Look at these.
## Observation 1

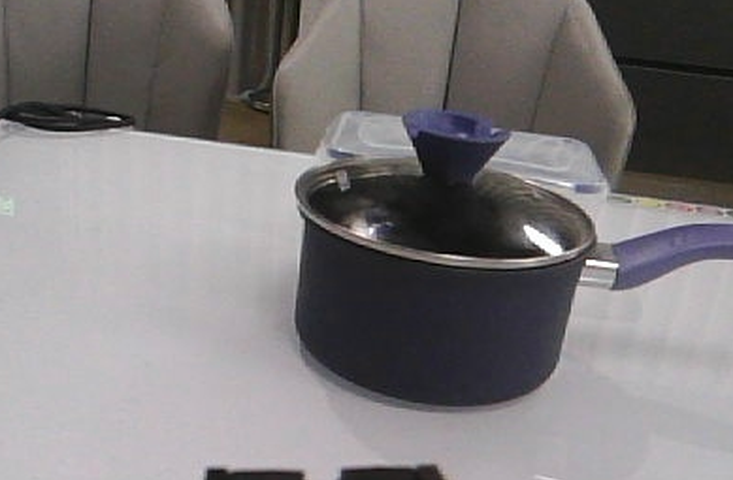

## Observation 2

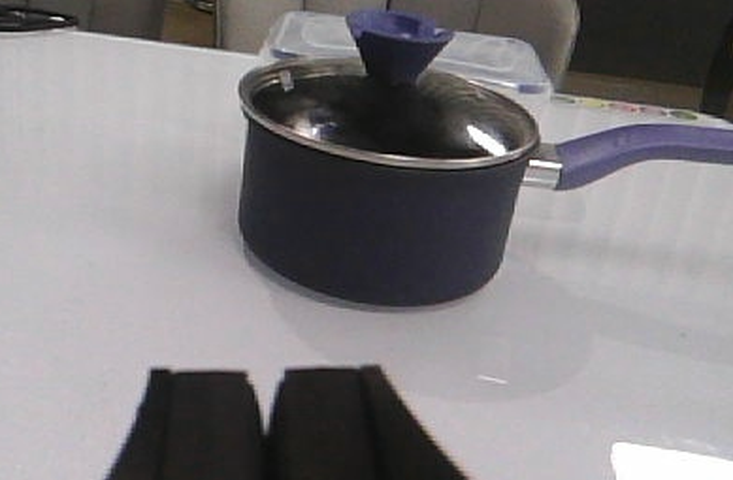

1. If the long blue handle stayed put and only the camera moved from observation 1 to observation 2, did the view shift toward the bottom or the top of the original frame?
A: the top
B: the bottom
B
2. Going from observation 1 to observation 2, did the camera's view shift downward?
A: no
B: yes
B
